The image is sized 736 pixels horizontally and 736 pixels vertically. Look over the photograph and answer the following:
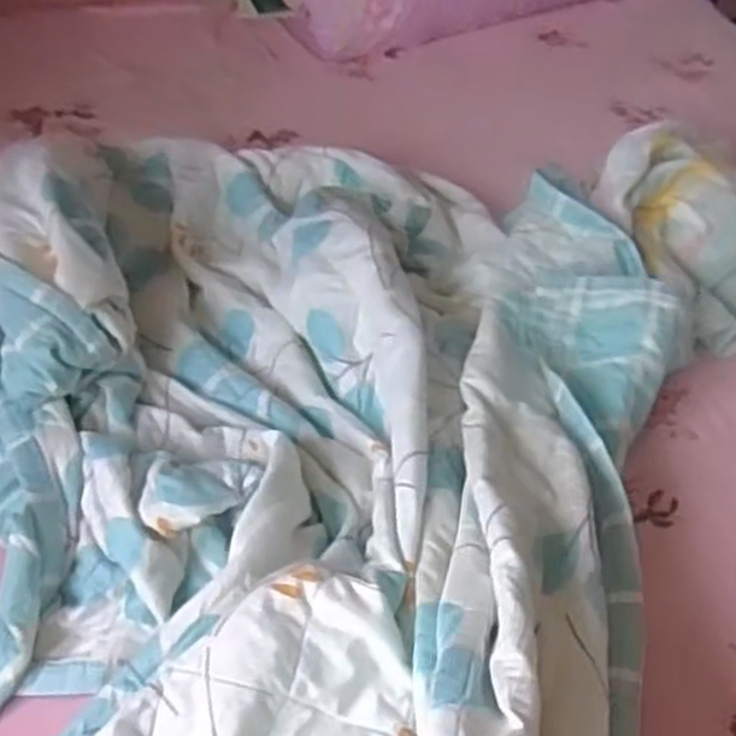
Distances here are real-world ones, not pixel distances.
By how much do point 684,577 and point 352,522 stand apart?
1.035 feet

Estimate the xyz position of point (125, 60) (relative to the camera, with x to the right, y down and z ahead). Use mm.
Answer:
(-380, -484, 1595)

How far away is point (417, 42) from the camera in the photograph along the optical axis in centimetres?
152.2

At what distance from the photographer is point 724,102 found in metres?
1.40

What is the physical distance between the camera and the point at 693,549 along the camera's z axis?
34.54 inches

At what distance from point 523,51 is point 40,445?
3.275 ft

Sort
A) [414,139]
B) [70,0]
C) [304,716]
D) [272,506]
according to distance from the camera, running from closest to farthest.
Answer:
[304,716]
[272,506]
[414,139]
[70,0]

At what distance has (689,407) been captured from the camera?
0.99 meters

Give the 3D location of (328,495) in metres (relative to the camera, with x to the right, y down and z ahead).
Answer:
(-0.035, 0.117, 0.868)

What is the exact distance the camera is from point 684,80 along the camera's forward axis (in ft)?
4.71

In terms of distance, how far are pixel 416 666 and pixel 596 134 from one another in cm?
91.1

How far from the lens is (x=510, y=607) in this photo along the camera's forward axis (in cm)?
63.8

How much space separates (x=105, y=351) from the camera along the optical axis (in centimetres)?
95.9

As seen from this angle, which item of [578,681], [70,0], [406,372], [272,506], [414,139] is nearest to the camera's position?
[578,681]

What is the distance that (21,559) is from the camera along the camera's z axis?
0.82 metres

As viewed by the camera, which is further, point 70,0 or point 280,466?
point 70,0

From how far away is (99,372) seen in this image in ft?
3.23

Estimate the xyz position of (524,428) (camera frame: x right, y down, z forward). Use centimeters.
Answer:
(14.4, 5.6, 86.4)

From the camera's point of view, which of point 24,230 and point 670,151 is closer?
point 24,230

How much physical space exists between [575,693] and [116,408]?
1.794ft

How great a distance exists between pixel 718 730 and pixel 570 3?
1220mm

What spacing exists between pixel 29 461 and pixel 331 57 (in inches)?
34.36

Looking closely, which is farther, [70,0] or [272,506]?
[70,0]
